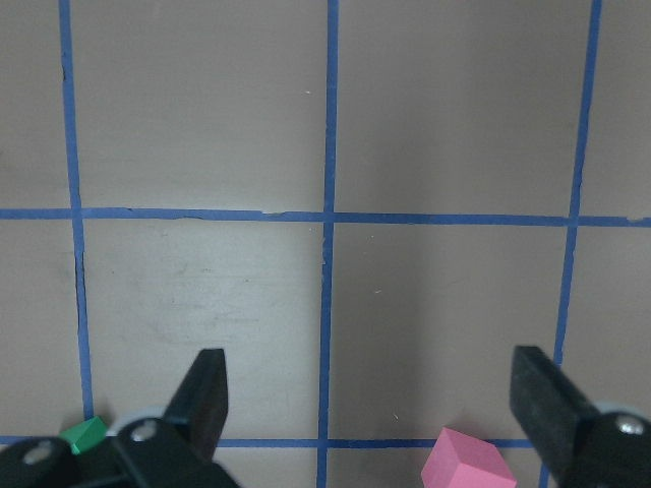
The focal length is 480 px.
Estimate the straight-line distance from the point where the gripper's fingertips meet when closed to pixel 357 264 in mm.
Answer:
305

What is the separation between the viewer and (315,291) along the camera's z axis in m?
0.466

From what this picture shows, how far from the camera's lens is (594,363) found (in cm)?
48.8

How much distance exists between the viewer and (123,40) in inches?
16.66

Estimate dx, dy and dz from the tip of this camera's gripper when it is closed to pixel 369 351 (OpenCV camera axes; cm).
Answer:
(2.5, 7.1, 31.9)

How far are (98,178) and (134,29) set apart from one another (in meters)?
0.138

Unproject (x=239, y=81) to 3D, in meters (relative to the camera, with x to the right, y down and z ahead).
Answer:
(-0.085, -0.146, 0.432)

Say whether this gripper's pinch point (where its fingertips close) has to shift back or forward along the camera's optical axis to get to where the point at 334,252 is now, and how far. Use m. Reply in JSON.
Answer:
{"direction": "forward", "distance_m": 0.302}

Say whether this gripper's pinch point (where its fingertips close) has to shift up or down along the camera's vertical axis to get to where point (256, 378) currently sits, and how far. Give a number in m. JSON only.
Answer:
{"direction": "down", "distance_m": 0.099}

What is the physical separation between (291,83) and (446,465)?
38.8 cm

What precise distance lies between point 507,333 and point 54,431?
0.470 m

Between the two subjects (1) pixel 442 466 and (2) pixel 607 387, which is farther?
(2) pixel 607 387

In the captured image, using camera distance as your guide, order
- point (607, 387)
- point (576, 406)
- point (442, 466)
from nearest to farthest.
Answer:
point (576, 406) → point (442, 466) → point (607, 387)

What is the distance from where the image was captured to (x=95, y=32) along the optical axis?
0.421 m

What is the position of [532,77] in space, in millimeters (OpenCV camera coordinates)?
(184, -153, 440)

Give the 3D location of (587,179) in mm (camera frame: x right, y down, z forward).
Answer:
(244, -61, 457)

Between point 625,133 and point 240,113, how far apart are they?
0.363m

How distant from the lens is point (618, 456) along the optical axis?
88 mm

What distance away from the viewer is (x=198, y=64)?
429mm

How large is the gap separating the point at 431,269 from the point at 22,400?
1.408ft

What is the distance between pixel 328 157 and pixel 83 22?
0.807 feet

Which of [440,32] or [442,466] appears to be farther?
[442,466]

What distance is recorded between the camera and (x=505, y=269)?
0.469 meters

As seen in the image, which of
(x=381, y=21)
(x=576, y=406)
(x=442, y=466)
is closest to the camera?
(x=576, y=406)

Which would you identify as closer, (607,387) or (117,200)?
(117,200)

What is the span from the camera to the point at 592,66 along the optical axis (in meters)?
0.440

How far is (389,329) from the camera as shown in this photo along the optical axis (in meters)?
0.475
